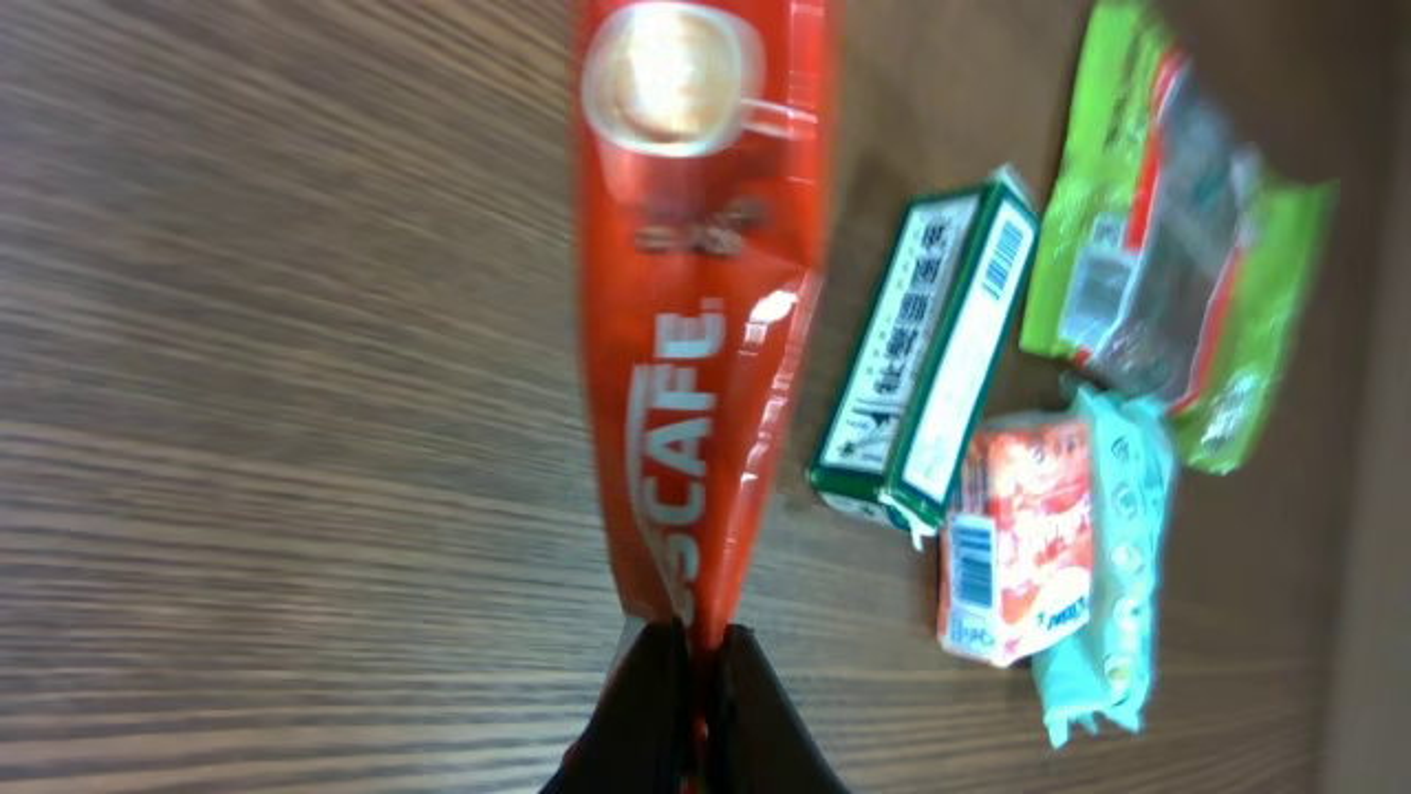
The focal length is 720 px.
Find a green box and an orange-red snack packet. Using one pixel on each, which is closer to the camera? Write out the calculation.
Green box: at (885, 466), depth ≈ 18.0 cm
Orange-red snack packet: at (1017, 543), depth ≈ 21.5 cm
Depths: 18.0 < 21.5
Answer: green box
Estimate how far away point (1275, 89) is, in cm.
38.4
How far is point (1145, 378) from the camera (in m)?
0.27
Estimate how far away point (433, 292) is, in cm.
13.9
